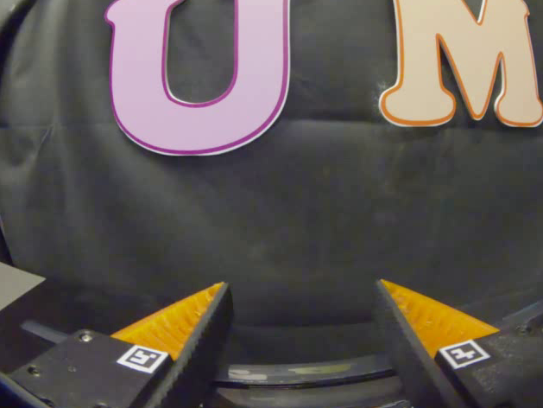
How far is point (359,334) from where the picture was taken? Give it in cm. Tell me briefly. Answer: From the viewpoint of this photo, point (359,334) is 40.4cm away.
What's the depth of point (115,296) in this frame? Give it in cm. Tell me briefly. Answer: Looking through the camera, point (115,296) is about 43.4cm away.
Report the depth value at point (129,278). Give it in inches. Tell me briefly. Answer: Point (129,278) sits 16.3in from the camera.
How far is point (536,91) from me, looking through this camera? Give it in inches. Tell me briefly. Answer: Point (536,91) sits 10.3in from the camera.
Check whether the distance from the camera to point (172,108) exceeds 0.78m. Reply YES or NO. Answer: NO
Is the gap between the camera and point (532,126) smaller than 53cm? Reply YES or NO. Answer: YES
